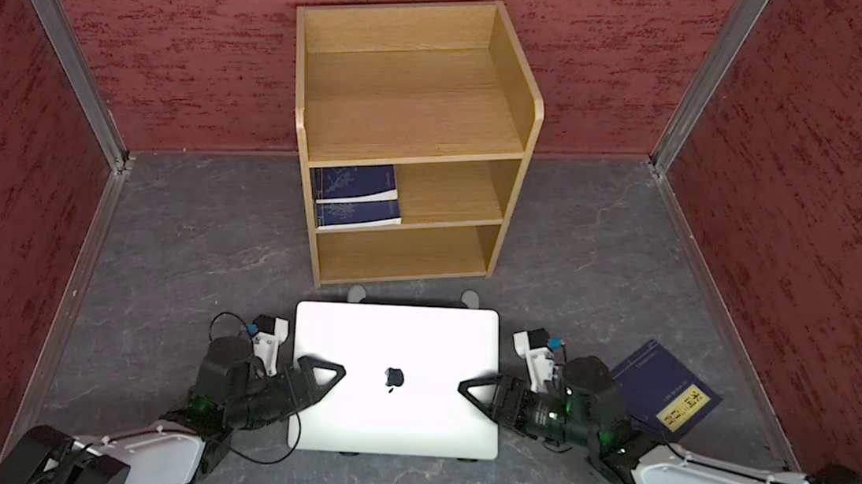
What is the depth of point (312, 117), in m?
0.835
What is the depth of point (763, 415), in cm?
92.2
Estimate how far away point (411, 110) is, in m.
0.847
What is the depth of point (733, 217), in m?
1.044
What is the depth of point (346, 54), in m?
0.925
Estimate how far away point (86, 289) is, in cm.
103.3
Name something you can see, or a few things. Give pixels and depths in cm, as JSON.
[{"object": "wooden bookshelf cabinet", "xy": [417, 121], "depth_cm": 83.0}, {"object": "blue books on shelf", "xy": [344, 198], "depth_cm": 90.4}]
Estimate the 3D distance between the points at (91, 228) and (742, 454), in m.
1.210
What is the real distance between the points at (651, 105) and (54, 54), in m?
1.161
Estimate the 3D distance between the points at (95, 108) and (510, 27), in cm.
82.3
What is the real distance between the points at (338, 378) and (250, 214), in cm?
43.5
